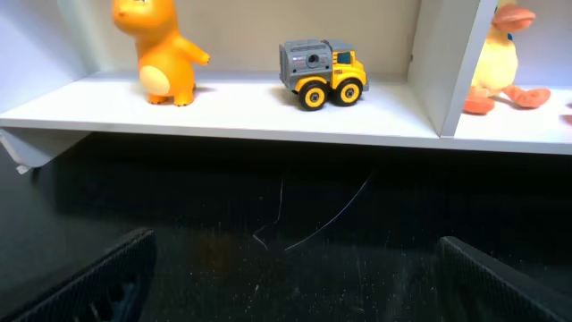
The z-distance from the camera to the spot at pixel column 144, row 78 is 13.5 in.
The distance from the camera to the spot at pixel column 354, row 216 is 12.5 in.
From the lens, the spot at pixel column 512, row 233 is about 11.3 in away.
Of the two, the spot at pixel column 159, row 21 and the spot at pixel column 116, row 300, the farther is the spot at pixel column 159, row 21.
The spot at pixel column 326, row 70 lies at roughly 12.4 in from the camera.
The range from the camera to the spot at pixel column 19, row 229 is 12.7 in.
